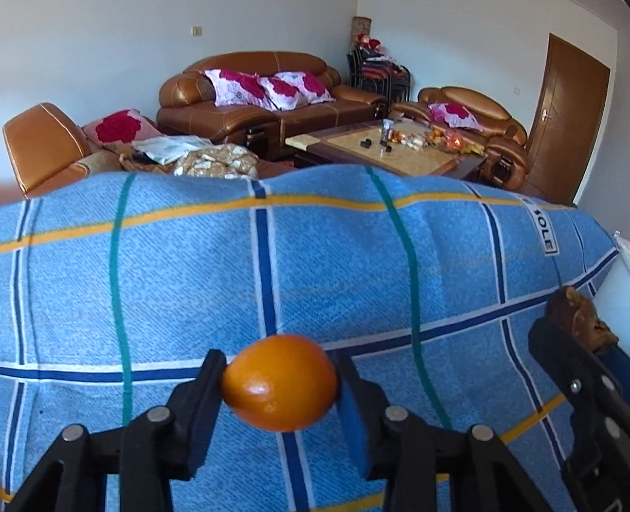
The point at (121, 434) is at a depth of 6.0 cm.
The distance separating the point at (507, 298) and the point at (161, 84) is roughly 255.8 cm.
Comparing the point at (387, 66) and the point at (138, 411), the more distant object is the point at (387, 66).
